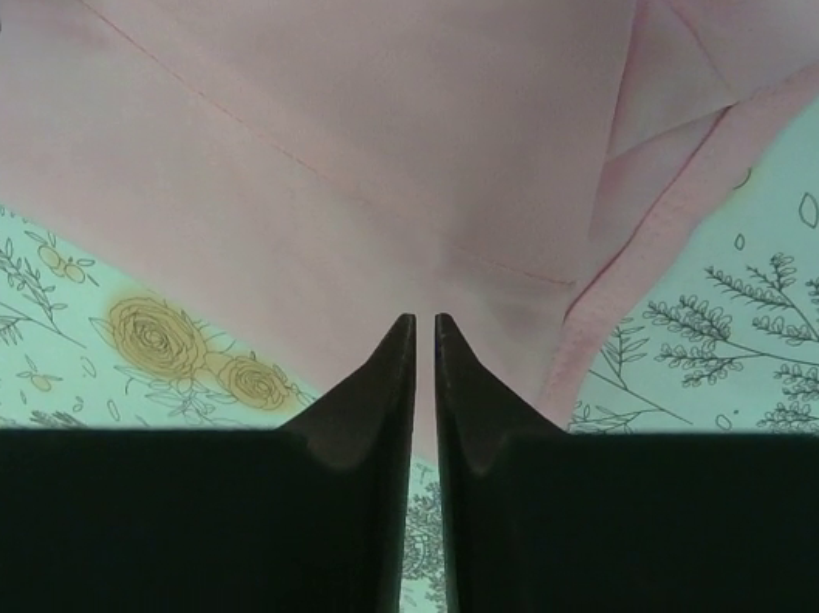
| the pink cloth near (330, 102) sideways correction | left 1.0 in |
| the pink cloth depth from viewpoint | 6.4 in |
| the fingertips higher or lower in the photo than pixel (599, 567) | higher |
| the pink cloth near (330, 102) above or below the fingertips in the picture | above |
